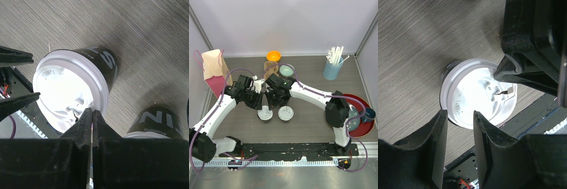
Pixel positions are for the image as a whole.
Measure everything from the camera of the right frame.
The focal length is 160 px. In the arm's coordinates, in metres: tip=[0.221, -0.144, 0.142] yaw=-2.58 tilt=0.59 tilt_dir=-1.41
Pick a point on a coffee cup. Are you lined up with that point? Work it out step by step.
Coffee cup: pixel (471, 98)
Spot straight below the gripper: (455, 107)
Gap right in the image ~ 0.018 m
Gap up in the image ~ 0.008 m
Image right, in the arm's axes = (cos(yaw), sin(yaw)) = (cos(-2.58), sin(-2.58)) = (-0.846, -0.533)
Image up, in the arm's axes = (-sin(yaw), cos(yaw)) = (0.533, -0.846)
Move = gap right * image right + gap up * image up = 0.018 * (-0.846, -0.533) + 0.008 * (0.533, -0.846) = (-0.011, -0.016) m
New position = tip + move = (0.221, -0.144) + (-0.011, -0.016) = (0.210, -0.160) m
Length of the move = sqrt((-0.011)**2 + (-0.016)**2) = 0.019 m
Lined up (within 0.02 m)? 0.019 < 0.02, so yes
